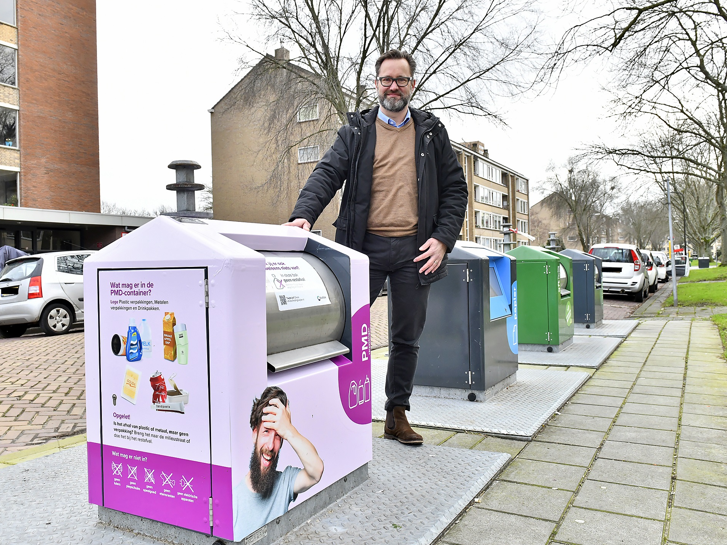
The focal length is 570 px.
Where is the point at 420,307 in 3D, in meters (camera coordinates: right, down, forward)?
(0.34, 0.21, 3.43)

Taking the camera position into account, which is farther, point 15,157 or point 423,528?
point 15,157

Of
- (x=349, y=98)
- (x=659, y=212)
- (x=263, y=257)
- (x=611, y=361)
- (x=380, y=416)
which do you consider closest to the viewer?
(x=263, y=257)

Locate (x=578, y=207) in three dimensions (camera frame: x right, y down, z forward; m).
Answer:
(21.74, -6.57, 58.47)

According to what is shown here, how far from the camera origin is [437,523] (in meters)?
2.44

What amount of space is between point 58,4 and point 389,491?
32.0 meters

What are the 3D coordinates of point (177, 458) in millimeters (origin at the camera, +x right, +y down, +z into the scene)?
(-695, 693, 2130)

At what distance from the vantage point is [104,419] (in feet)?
7.62

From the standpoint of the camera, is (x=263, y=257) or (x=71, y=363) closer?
(x=263, y=257)

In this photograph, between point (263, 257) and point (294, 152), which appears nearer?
point (263, 257)

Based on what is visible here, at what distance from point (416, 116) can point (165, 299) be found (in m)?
2.00

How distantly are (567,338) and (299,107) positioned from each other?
1505cm

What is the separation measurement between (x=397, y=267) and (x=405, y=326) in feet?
1.16

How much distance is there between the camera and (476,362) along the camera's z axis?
4609 millimetres

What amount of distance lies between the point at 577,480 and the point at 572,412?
147 centimetres

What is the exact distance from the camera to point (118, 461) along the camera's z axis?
2.30 meters

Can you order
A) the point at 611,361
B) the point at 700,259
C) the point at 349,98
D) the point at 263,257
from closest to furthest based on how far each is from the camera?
1. the point at 263,257
2. the point at 611,361
3. the point at 349,98
4. the point at 700,259

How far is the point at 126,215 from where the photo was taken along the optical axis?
28.2 meters

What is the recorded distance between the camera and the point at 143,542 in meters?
2.24

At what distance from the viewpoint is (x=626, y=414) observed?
4.34 metres

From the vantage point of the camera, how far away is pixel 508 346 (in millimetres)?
5181

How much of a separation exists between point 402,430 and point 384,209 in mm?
1353

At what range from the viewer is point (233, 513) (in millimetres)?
2016
